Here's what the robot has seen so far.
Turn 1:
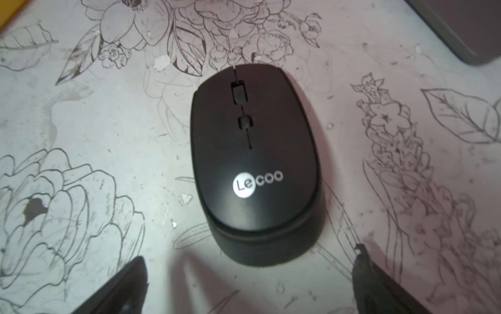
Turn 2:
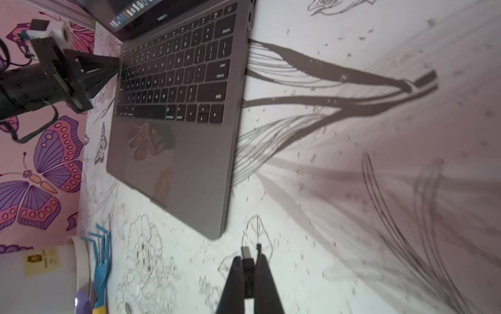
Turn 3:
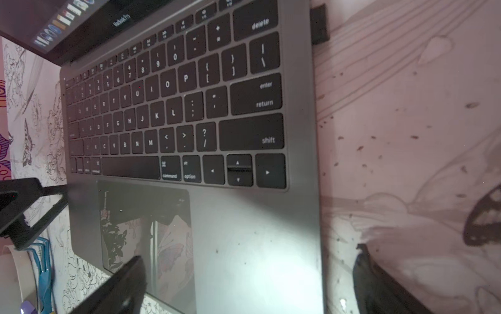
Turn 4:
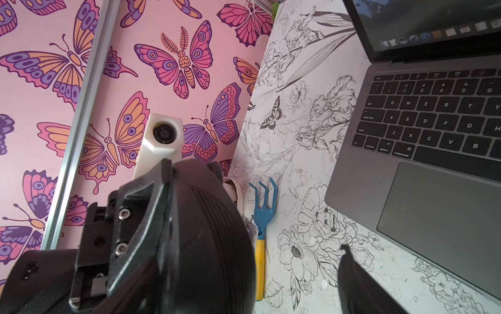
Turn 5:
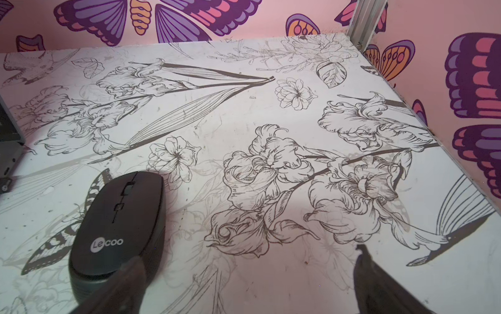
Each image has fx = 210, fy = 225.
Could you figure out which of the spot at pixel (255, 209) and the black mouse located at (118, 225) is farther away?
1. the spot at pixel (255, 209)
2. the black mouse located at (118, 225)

1

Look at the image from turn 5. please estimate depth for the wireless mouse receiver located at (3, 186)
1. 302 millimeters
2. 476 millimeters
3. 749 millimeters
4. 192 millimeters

4

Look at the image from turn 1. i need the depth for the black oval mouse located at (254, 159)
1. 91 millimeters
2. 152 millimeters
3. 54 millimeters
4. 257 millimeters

1

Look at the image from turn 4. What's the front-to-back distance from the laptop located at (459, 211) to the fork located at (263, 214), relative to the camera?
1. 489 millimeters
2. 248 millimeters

2

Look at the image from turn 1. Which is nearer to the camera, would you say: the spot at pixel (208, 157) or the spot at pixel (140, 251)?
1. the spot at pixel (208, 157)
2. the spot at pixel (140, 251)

1

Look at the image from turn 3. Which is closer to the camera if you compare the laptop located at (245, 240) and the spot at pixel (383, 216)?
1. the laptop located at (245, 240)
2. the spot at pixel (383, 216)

2

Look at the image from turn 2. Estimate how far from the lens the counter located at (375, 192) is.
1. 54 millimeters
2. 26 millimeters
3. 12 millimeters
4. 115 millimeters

4

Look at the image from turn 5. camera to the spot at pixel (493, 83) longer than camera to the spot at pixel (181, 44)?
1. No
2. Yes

1

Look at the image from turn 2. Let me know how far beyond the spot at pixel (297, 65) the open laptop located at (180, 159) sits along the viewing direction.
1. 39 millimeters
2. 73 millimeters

2

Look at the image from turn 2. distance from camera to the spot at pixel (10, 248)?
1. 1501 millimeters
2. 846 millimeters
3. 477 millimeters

3

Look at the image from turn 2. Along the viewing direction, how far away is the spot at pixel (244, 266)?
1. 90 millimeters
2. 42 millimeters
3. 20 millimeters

1

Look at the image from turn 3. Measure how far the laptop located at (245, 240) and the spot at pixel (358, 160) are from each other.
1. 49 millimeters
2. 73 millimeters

2

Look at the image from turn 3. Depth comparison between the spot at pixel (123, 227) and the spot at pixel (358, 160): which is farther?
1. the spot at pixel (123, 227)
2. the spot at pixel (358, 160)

1

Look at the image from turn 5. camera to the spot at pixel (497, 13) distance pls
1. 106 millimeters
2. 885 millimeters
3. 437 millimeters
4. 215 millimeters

4

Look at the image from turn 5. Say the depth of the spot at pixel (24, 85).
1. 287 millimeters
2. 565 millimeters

1

